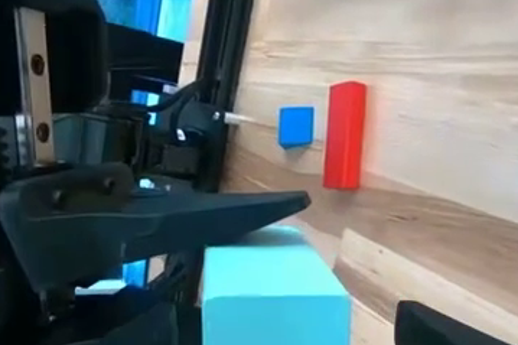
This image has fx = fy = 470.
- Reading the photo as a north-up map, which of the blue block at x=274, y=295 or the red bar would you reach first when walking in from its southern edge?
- The blue block
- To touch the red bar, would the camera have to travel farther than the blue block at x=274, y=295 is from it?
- Yes
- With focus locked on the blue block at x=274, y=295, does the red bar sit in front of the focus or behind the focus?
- Behind the focus
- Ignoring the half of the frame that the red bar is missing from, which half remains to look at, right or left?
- Right
